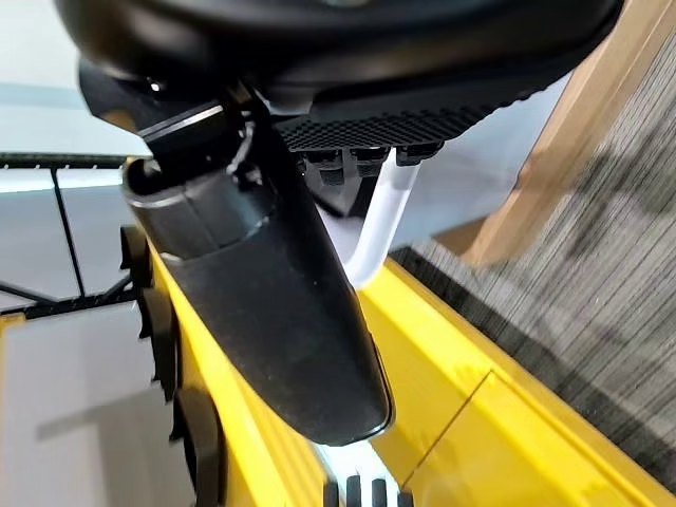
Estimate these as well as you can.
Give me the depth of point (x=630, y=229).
Point (x=630, y=229) sits about 53.2 cm away.

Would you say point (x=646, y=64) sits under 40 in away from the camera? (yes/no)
Yes

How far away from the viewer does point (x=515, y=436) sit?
Around 52.0 cm.

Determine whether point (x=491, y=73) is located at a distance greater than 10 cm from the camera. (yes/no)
No

